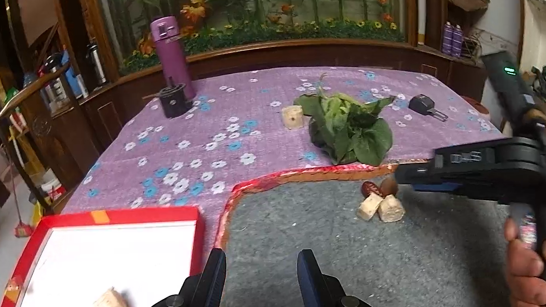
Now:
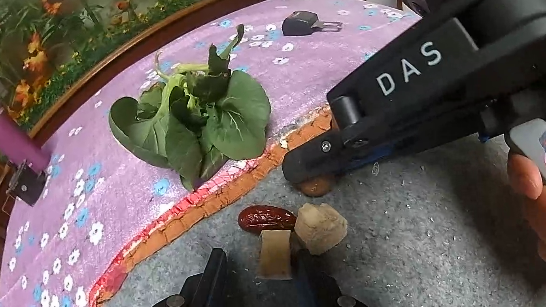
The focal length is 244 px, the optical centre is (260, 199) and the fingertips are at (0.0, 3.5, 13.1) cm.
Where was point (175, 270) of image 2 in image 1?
[313, 194]
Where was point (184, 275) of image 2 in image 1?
[318, 198]
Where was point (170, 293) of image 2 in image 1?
[306, 203]
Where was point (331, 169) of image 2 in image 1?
[417, 184]
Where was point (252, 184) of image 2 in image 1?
[367, 177]
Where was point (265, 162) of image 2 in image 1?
[377, 171]
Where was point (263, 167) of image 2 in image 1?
[375, 172]
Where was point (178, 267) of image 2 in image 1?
[316, 193]
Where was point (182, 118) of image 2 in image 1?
[339, 126]
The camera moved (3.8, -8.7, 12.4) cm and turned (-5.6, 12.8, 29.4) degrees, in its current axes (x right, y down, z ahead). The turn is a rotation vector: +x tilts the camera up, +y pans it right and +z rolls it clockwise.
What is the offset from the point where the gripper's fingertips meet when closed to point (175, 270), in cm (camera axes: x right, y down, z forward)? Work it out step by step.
Match in image 1: (313, 194)
Lens distortion: small
Without the rotation = (313, 194) rotated by (5.6, -12.8, -29.4) degrees = (245, 160)
Disparity in y = 160 − 270 = -110 px
Pixels from centre = 160 − 199 = -39 px
Depth = (focal length × move down − pixels from centre × move ahead) / disparity = (244 × (-8.7) − (-39) × 12.4) / (-110) = (-2122.8 − (-483.6)) / (-110) = -1639.2 / (-110) = 14.9 cm
Right of the camera ≈ -5.6 cm
Down from the camera ≈ 4.7 cm
From the fingertips = (right, down, depth) − fingertips = (-5.6, 4.7, 14.9) − (0.0, 3.5, 13.1) = (-5.6, 1.2, 1.8) cm
Would closing now pinch that exact spot? no
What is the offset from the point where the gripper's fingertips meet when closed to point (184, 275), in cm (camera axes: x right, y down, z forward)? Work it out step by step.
Match in image 1: (318, 198)
Lens distortion: small
Without the rotation = (318, 198) rotated by (5.6, -12.8, -29.4) degrees = (251, 161)
Disparity in y = 161 − 275 = -114 px
Pixels from centre = 161 − 199 = -38 px
Depth = (focal length × move down − pixels from centre × move ahead) / disparity = (244 × (-8.7) − (-38) × 12.4) / (-114) = (-2122.8 − (-471.2)) / (-114) = -1651.6 / (-114) = 14.5 cm
Right of the camera ≈ -4.8 cm
Down from the camera ≈ 4.9 cm
From the fingertips = (right, down, depth) − fingertips = (-4.8, 4.9, 14.5) − (0.0, 3.5, 13.1) = (-4.8, 1.4, 1.4) cm
Would closing now pinch that exact spot? maybe
